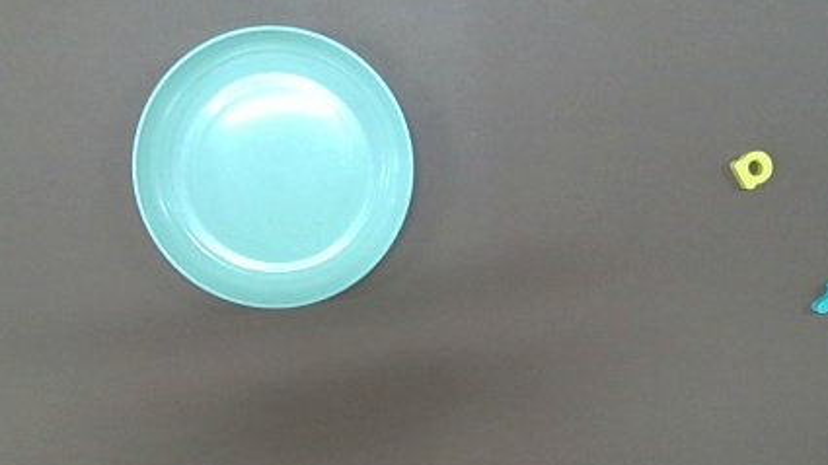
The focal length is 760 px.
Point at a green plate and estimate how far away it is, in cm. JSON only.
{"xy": [273, 152], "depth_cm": 54.6}
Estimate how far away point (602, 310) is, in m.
0.569
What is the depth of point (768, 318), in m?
0.569
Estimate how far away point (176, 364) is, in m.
0.576
